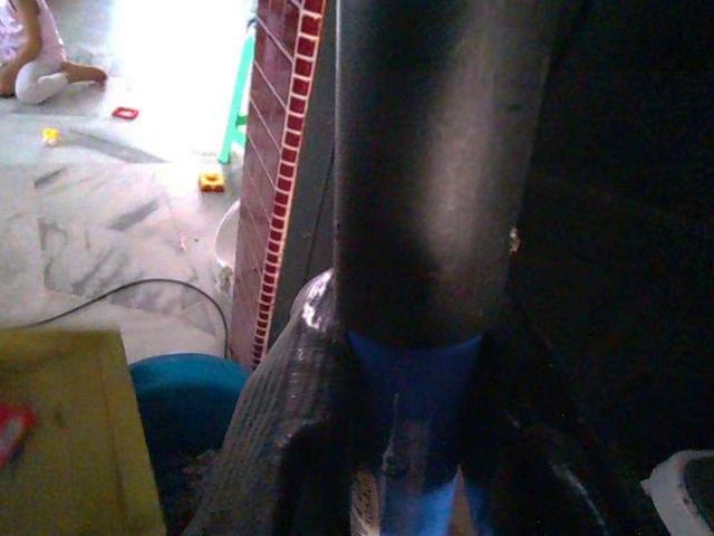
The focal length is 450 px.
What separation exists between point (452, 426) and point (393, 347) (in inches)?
0.71

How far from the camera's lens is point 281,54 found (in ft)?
1.549

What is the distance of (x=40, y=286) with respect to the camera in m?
0.965

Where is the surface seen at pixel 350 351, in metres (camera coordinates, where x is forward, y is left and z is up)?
(0.065, 0.001, -0.013)

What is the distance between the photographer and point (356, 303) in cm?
6.3

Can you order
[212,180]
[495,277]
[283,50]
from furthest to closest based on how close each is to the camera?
1. [212,180]
2. [283,50]
3. [495,277]

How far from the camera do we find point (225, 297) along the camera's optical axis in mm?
1029

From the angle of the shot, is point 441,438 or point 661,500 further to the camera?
point 661,500

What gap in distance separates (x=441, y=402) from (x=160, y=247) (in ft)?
3.863

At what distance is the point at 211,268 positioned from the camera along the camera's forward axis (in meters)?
1.111

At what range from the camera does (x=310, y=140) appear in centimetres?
49.5

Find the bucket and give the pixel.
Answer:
[183, 402]

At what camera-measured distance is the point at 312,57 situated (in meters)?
0.435

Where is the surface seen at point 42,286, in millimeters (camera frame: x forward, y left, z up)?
(967, 675, -50)

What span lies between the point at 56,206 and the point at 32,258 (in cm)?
19.7

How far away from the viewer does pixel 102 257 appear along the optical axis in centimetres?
106.2

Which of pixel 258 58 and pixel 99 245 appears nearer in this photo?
pixel 258 58

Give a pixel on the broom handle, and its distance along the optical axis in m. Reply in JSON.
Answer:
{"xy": [418, 423], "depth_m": 0.068}

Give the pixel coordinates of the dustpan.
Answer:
(68, 436)
